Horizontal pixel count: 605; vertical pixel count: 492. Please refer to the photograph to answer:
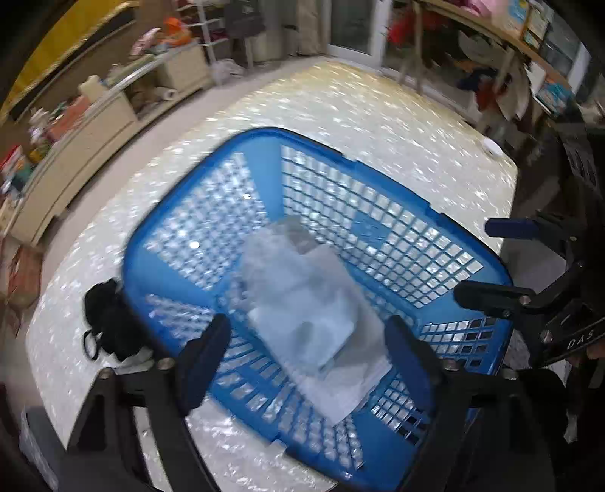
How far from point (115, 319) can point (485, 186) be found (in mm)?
610

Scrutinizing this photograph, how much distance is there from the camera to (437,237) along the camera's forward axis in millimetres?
147

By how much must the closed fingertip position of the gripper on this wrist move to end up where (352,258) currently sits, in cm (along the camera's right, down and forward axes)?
(5.0, -3.0, 11.2)

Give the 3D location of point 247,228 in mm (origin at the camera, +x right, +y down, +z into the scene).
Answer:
(-65, -28, 247)

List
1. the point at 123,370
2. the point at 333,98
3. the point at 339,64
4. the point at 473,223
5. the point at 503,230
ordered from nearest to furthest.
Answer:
the point at 503,230, the point at 123,370, the point at 473,223, the point at 333,98, the point at 339,64

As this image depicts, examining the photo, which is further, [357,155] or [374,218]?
[357,155]

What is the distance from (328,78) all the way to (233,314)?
1.861 feet

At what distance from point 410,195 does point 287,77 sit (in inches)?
20.79

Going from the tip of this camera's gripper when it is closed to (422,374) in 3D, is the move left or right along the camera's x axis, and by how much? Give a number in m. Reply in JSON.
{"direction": "right", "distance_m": 0.041}

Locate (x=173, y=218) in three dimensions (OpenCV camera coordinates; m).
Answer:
(-0.106, -0.027, 0.162)

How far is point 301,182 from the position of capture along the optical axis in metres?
0.205

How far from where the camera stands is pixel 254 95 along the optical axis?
0.425 meters

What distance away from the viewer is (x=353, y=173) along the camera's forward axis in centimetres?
15.6

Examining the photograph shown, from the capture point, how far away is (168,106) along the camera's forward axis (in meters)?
1.113

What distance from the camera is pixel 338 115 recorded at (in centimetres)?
38.4

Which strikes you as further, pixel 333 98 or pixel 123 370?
pixel 333 98

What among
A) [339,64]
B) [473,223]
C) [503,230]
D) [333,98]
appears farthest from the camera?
[339,64]

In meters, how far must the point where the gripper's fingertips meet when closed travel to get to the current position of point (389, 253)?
0.110

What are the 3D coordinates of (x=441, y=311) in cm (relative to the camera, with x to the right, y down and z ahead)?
(13.3, 5.7, 19.5)

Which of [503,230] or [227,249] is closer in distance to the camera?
[503,230]

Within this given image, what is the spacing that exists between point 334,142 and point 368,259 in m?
0.226

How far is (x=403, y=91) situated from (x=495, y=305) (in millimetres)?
584

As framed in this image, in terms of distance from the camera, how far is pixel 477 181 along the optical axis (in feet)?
1.077

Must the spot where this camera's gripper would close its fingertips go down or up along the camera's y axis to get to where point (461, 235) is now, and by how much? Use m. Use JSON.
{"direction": "up", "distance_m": 0.047}

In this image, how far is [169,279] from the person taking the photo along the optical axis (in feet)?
0.565

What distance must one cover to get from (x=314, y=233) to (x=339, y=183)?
0.089 m

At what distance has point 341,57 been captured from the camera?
4.751 feet
